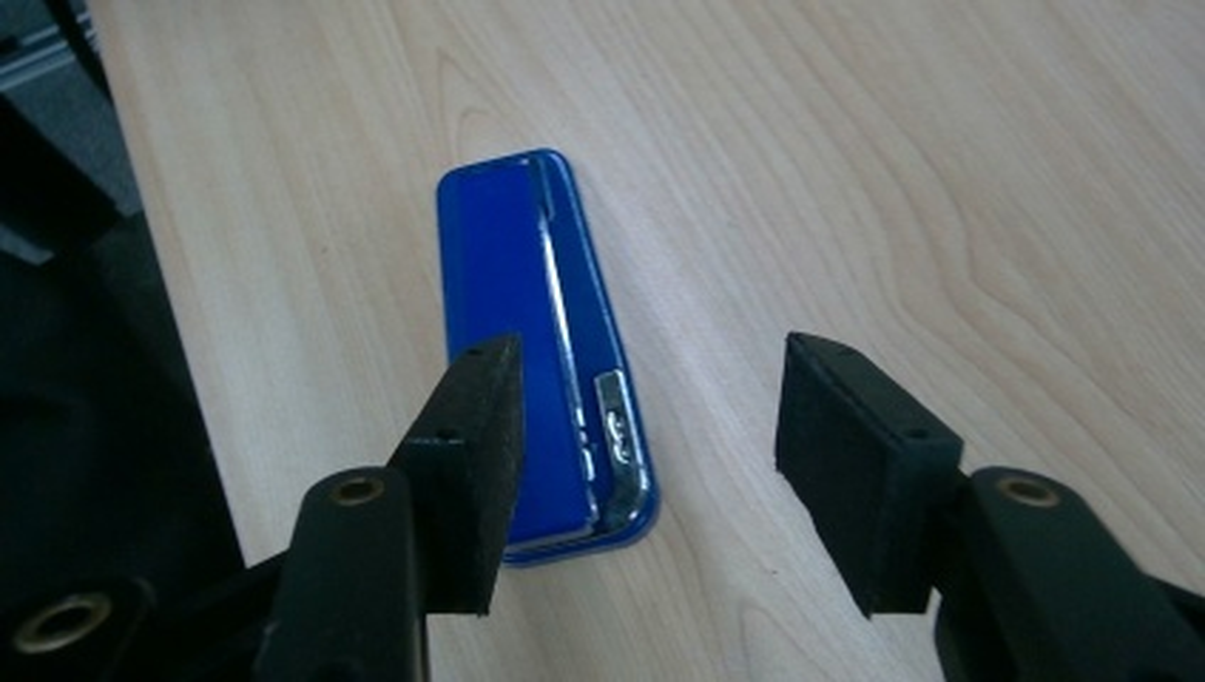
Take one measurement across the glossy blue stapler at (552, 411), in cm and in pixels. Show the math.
Physical size ~ 12.7 cm
Edges: (487, 163), (588, 548)
Size in pixels = sqrt((588 - 487)**2 + (548 - 163)**2) = 398 px
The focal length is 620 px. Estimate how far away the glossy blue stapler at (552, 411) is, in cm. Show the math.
Depth = focal length * physical size / size in pixels = 620 * 12.7 / 398 = 19.8 cm
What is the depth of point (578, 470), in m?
0.171
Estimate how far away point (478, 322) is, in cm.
19.0
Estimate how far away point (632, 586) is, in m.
0.182
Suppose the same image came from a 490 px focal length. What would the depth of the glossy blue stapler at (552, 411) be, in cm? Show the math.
Depth = focal length * physical size / size in pixels = 490 * 12.7 / 398 = 15.6 cm
